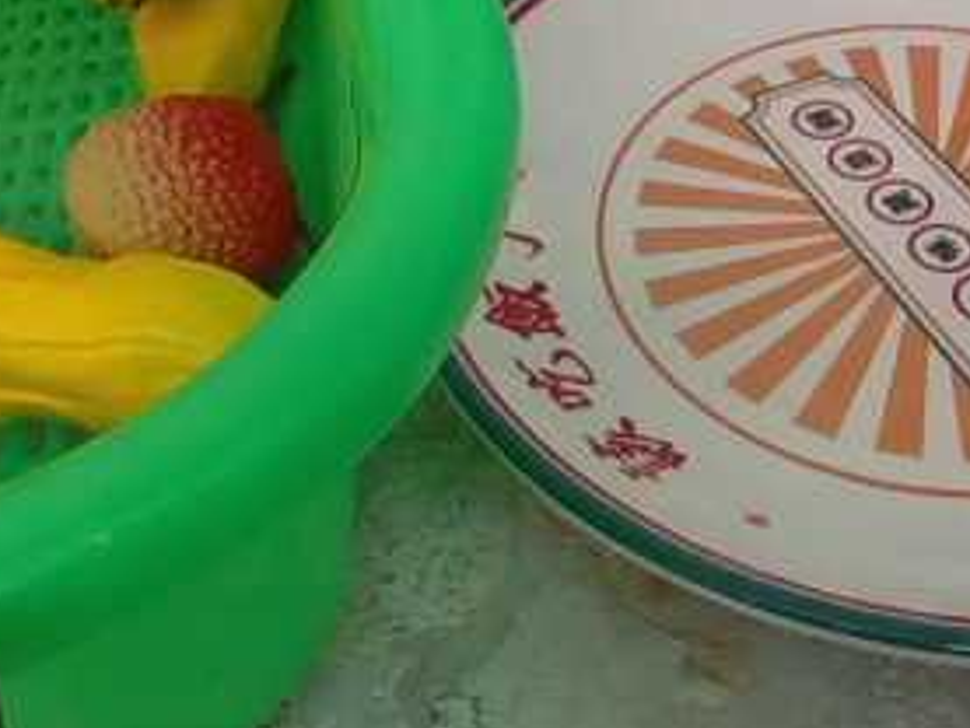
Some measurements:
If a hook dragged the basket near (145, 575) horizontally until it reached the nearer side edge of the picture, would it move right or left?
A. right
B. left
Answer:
B. left
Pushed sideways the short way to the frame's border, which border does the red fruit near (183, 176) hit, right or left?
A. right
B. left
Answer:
B. left
